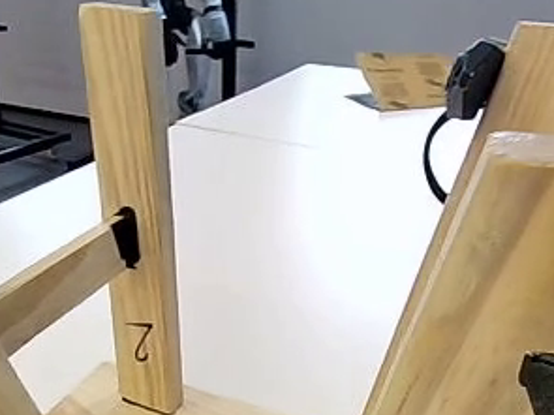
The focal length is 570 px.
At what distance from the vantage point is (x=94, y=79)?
0.23 m

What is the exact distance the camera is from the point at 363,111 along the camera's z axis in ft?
3.61

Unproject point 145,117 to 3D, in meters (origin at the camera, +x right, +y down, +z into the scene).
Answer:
(-0.052, -0.034, 0.232)

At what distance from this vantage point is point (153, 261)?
266 millimetres

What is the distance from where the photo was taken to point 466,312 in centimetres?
12.2

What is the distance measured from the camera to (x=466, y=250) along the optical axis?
117 mm

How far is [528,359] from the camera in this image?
9.3cm

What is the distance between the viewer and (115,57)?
0.22 metres

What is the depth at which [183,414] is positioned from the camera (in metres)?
0.32

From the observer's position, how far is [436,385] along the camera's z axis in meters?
0.13

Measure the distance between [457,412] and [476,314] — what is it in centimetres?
3.0

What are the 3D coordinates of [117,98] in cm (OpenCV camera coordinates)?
(-6.2, -4.1, 23.1)

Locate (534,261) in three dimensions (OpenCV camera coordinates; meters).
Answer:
(0.050, 0.011, 0.113)
